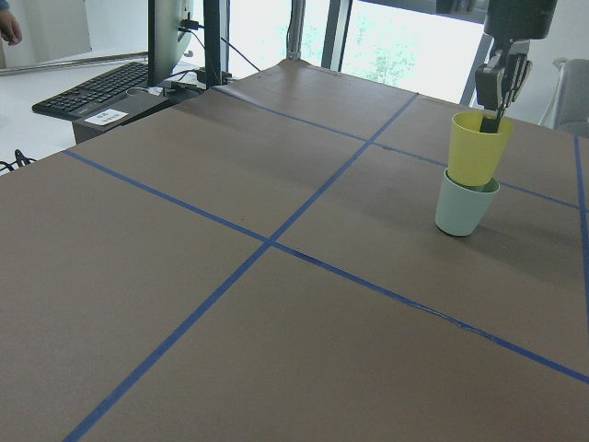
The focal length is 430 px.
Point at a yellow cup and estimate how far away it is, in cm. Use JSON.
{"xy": [475, 151], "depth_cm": 55.4}
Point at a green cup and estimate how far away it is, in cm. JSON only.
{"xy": [463, 206], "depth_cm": 59.0}
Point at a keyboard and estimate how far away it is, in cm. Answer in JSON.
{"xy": [105, 89], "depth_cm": 112.5}
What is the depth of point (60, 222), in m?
0.554
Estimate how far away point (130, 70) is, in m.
1.260
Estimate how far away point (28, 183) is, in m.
0.614
